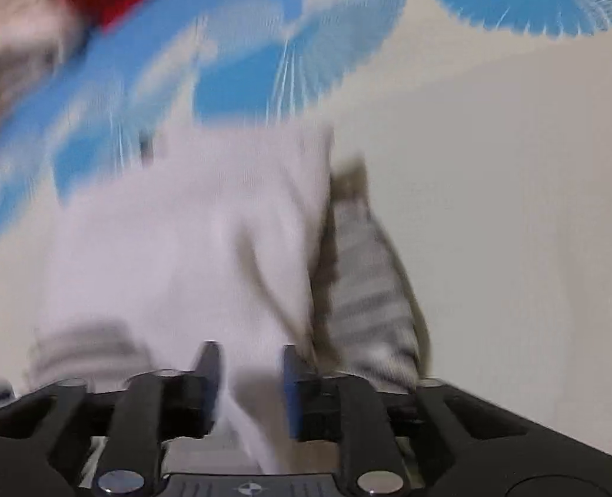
Which is the more distant of point (227, 43) and point (506, 350)? Reply in plain English.
Farther: point (227, 43)
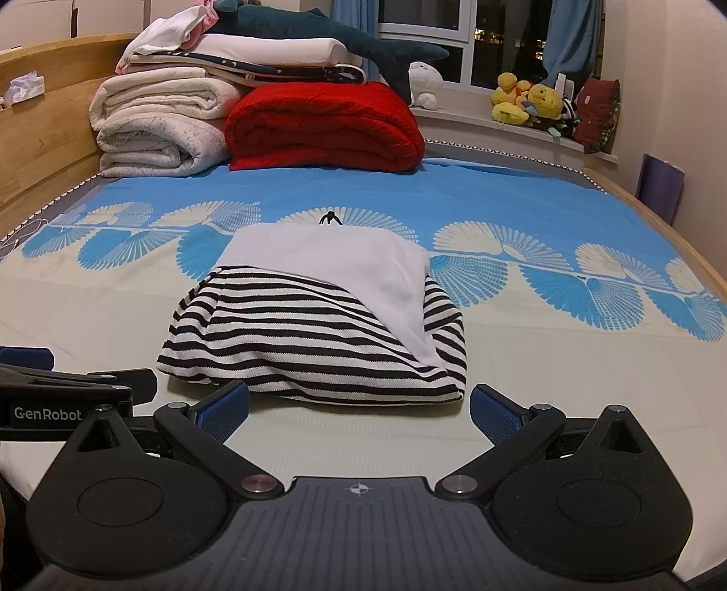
Which is the more distant of point (181, 220) and point (622, 293)? Reply in plain English.
Farther: point (181, 220)
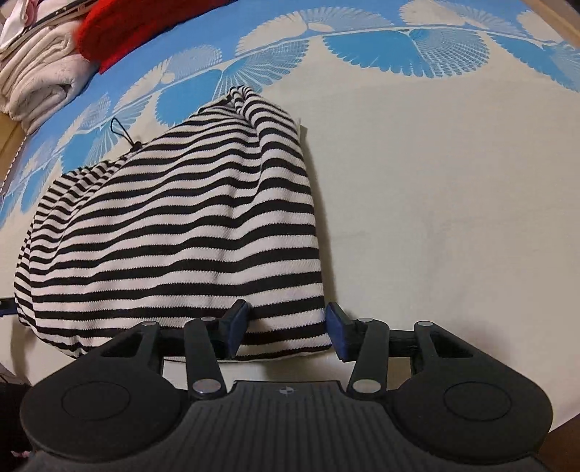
Which is the more distant of point (468, 164) and point (280, 84)? Reply in plain English.
Farther: point (280, 84)
